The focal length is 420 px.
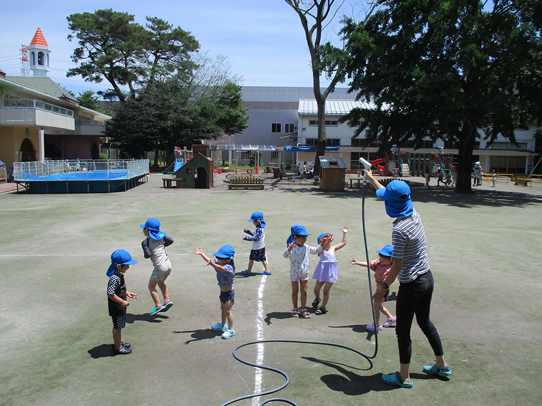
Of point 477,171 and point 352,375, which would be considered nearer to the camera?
point 352,375

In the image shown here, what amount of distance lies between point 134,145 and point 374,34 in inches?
1120

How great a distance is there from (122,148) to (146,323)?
44.3 m

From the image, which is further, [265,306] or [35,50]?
[35,50]

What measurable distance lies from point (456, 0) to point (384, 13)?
5.66 meters

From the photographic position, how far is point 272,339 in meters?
5.25

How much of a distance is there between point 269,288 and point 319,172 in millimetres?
28323

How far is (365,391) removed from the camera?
4.11m

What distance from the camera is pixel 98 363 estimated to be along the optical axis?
4691mm

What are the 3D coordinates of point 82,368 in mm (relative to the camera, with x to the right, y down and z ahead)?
(-2073, 1829, 4574)

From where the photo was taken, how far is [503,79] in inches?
899

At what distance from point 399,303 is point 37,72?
173ft

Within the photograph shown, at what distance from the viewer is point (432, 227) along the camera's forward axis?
13789 millimetres

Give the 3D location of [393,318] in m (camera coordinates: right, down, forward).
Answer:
(1.74, 1.63, 5.89)

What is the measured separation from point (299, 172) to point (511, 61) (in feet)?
68.3

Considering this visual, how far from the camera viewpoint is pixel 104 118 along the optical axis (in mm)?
55375

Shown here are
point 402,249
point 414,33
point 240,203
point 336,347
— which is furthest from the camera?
point 414,33

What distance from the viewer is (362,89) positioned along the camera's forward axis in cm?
2659

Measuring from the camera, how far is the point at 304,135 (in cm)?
4972

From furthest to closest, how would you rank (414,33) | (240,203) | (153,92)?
(153,92) → (414,33) → (240,203)

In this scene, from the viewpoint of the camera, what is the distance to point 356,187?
30.2m

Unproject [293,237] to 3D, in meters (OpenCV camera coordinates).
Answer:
(0.33, 0.50, 6.04)

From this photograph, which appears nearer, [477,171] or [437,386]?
[437,386]
